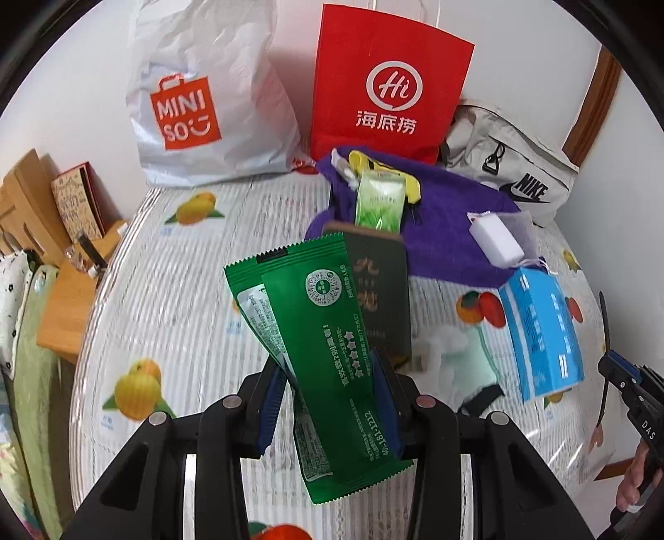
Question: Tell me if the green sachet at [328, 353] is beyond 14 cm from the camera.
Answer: no

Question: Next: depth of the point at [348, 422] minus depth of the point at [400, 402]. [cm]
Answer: 2.3 cm behind.

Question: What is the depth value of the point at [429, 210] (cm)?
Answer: I'd estimate 35.1 cm.

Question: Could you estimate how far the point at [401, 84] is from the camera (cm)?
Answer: 26.8 cm.

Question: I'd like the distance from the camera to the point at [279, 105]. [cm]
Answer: 27.0 cm from the camera.

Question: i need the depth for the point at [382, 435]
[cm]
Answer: Its depth is about 10.1 cm.

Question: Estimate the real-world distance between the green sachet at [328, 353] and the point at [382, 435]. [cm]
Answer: roughly 4.7 cm

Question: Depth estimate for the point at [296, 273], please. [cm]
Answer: Depth: 10.7 cm.

